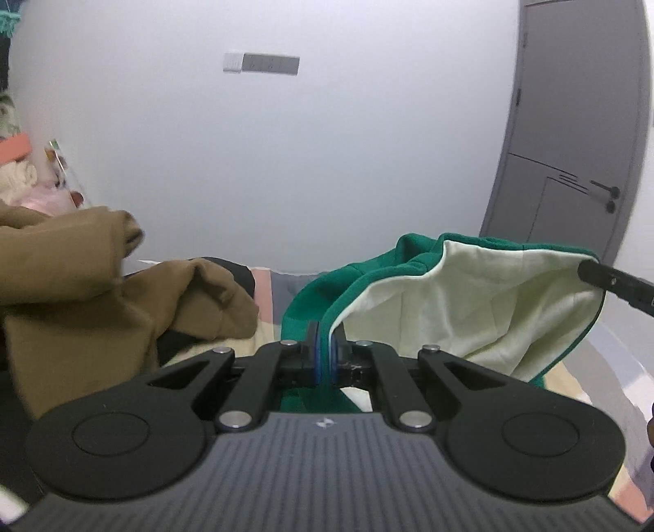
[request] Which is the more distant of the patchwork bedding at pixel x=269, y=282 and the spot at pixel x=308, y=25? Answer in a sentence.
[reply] My answer is the spot at pixel x=308, y=25.
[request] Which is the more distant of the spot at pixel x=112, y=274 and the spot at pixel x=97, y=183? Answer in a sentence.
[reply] My answer is the spot at pixel x=97, y=183.
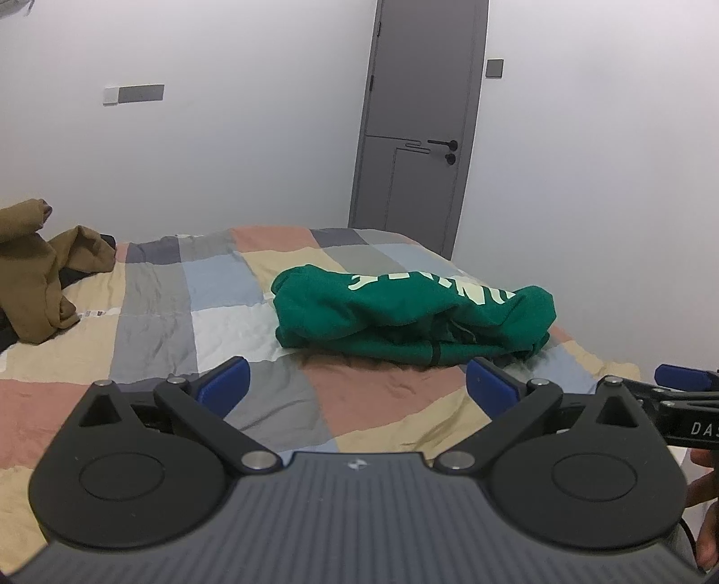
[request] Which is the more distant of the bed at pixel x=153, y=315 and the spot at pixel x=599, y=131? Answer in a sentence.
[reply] My answer is the spot at pixel x=599, y=131.
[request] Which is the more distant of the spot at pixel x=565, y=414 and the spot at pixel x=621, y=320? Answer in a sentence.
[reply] My answer is the spot at pixel x=621, y=320.
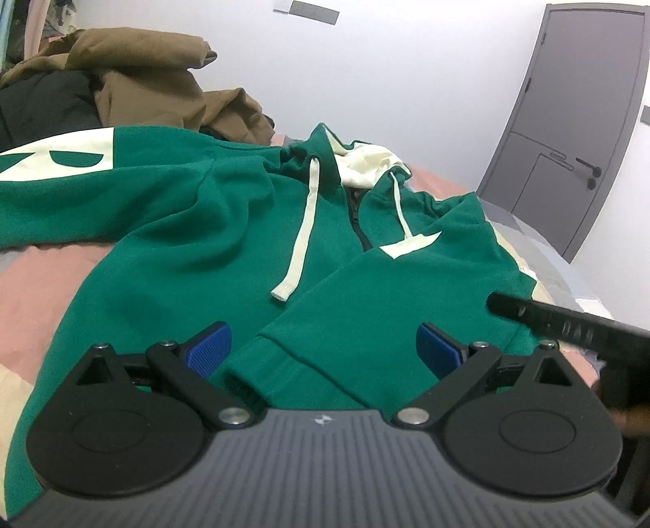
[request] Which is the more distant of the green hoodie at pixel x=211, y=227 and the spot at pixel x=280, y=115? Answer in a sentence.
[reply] My answer is the spot at pixel x=280, y=115.
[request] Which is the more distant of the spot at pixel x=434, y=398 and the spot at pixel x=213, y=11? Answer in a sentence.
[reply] My answer is the spot at pixel x=213, y=11.
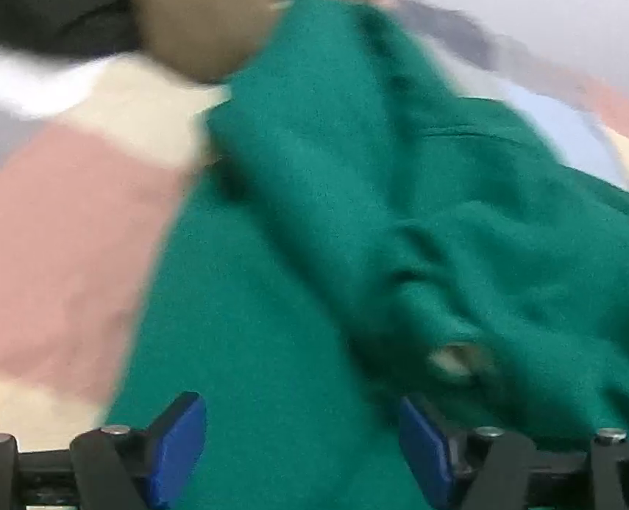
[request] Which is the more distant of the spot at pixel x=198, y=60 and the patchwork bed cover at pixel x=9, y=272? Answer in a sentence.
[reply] My answer is the spot at pixel x=198, y=60.
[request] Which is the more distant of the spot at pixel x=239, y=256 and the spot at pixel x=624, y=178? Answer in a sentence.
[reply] My answer is the spot at pixel x=624, y=178.
